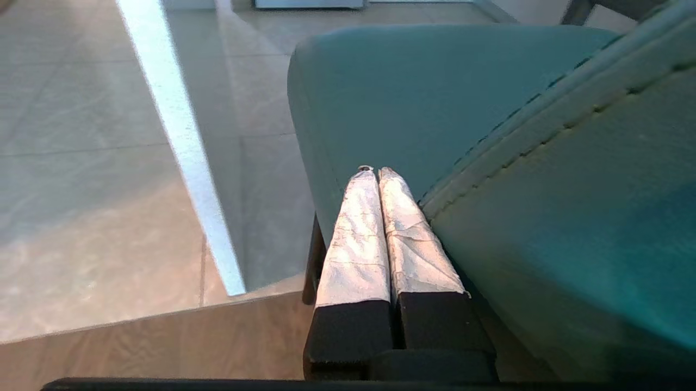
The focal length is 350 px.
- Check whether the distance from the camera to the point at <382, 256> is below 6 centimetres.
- No.
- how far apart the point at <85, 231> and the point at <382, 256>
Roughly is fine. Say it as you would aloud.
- One hundred nine centimetres.
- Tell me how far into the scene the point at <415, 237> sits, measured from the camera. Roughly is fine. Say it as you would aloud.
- Ten centimetres.
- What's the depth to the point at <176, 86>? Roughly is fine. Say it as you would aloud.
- Forty-four centimetres.
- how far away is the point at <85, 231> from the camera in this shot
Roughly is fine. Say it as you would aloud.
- Ninety-two centimetres.
